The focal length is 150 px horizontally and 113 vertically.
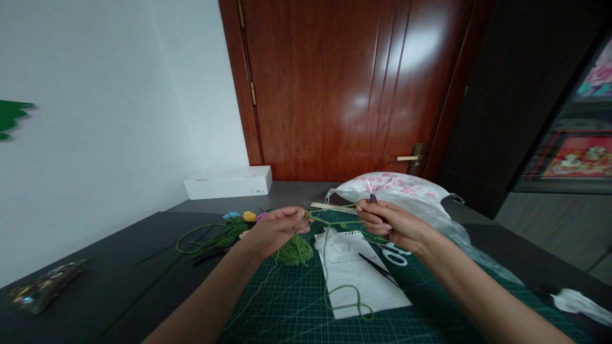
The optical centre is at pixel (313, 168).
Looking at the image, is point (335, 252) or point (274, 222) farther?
point (335, 252)

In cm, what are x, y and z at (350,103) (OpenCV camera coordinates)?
(18.4, -43.5, 75.8)

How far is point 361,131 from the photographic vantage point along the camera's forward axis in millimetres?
807

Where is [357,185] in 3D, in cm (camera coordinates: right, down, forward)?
(15.4, 7.7, 53.0)

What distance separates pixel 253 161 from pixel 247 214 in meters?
0.52

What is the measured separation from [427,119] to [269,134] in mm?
827

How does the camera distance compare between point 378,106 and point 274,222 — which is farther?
point 378,106

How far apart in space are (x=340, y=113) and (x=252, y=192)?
0.69 m

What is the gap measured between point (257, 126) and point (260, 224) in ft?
2.50

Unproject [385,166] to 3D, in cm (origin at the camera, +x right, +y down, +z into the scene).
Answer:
(40.7, -1.8, 86.3)

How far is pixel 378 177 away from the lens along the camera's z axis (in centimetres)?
54.2

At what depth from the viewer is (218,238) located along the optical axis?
431 millimetres

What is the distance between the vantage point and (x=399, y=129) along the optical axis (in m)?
0.79

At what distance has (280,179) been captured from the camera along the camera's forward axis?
969 mm

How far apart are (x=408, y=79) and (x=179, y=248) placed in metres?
1.19

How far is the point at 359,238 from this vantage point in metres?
0.43

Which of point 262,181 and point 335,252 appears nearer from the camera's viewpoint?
point 335,252

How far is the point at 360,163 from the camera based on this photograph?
86.7 centimetres

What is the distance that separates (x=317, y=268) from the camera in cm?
34.2

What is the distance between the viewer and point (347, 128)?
806mm

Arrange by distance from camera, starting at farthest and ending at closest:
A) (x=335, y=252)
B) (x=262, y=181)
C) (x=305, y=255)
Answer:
(x=262, y=181), (x=335, y=252), (x=305, y=255)

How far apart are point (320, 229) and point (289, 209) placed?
0.26 m

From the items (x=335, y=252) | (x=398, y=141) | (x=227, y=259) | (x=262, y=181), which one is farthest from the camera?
(x=398, y=141)
